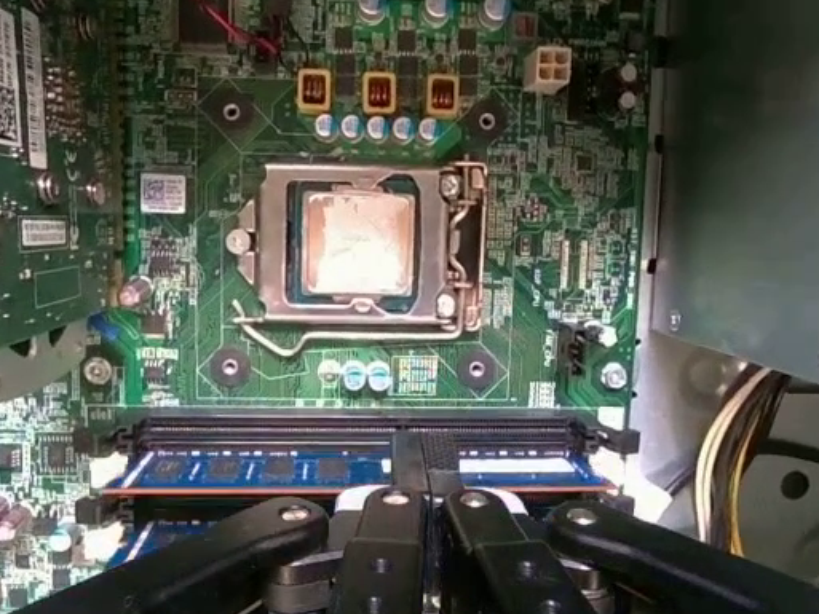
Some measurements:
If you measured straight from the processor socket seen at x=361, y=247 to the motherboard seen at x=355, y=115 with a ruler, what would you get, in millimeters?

38 mm

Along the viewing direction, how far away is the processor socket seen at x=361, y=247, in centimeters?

18.4 cm

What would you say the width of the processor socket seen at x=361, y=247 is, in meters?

0.050 m

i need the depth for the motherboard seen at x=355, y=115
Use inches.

7.2 in

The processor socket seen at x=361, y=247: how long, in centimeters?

7.2 cm

